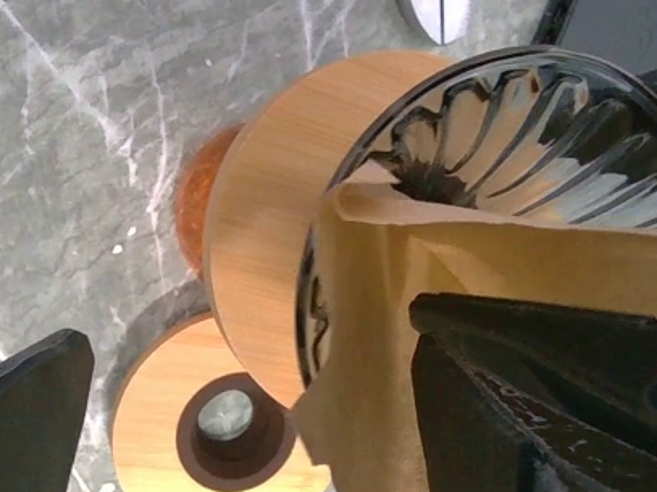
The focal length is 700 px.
Depth check: which is nearer the camera, pixel x=610, y=471 or pixel x=304, y=147?
pixel x=610, y=471
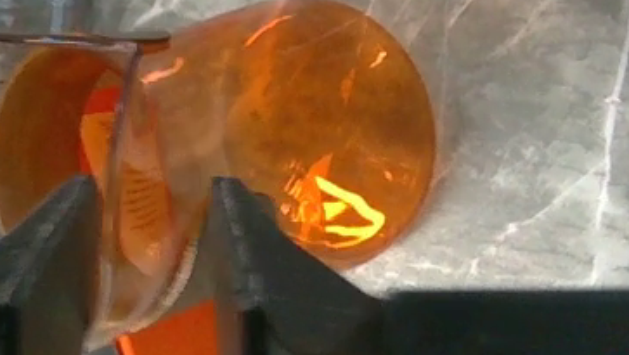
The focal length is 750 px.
Depth check: which is nearer the camera, pixel x=546, y=144 or pixel x=42, y=303?
pixel x=42, y=303
